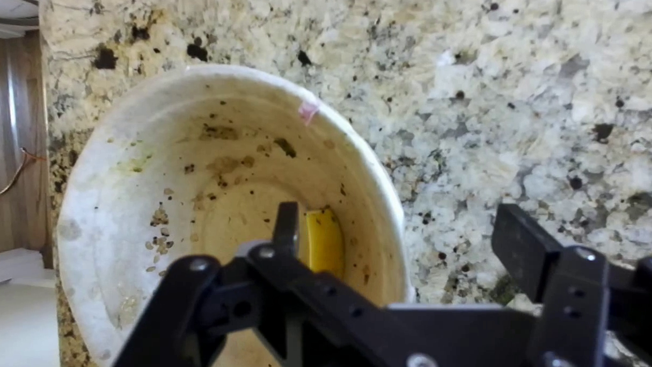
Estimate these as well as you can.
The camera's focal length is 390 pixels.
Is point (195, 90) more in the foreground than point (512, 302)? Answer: yes
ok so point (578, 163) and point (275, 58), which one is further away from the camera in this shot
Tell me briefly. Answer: Point (275, 58), it's more distant.
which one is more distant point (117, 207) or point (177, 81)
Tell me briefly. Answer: Point (117, 207), I'd say.
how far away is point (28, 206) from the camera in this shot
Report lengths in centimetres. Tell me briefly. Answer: Close to 167.1 centimeters.
